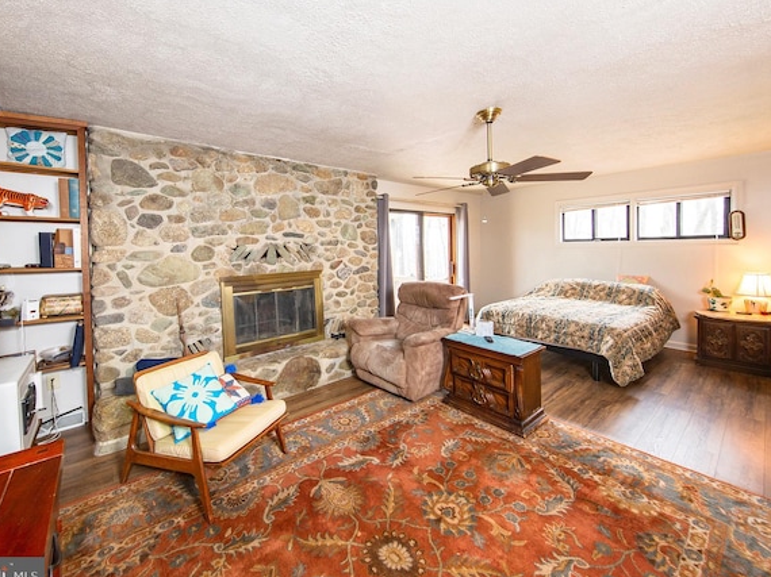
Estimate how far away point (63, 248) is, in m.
2.686
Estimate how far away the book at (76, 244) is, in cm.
276.0
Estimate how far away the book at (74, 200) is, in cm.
268.4
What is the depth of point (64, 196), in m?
2.668
